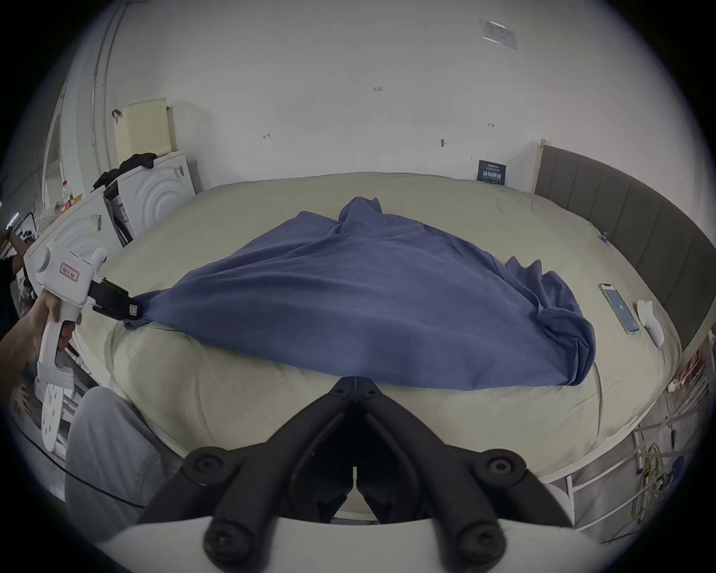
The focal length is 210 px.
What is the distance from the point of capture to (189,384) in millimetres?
171

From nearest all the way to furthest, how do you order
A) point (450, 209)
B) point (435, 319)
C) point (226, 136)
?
point (435, 319), point (450, 209), point (226, 136)

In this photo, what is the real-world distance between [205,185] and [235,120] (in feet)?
1.779

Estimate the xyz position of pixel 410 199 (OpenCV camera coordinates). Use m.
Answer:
(0.155, -0.259, 0.581)

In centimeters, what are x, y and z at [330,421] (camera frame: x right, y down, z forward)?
(-1.0, 5.1, 7.0)

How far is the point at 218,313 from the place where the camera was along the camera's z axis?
0.774 feet

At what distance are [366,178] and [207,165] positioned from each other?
117.3 centimetres

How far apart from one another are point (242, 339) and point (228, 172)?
141.1 cm

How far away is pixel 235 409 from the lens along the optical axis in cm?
16.1

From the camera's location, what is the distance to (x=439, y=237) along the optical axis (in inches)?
14.95

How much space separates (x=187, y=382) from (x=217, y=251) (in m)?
0.306

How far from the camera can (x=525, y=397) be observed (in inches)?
6.14

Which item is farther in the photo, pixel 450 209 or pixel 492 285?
pixel 450 209

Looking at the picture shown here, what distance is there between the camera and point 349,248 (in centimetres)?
33.9

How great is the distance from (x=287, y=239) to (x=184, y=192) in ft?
4.135

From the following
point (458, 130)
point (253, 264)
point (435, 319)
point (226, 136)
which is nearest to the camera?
point (435, 319)

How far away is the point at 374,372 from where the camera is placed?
0.189 metres

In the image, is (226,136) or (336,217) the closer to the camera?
(336,217)

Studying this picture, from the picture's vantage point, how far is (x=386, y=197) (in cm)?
60.2

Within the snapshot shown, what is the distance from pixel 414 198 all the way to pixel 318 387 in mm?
583

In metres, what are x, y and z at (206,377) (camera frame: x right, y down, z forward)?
(-0.168, 0.100, 0.181)

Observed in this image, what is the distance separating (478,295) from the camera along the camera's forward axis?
251mm

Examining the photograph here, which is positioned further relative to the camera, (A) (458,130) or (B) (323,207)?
(A) (458,130)
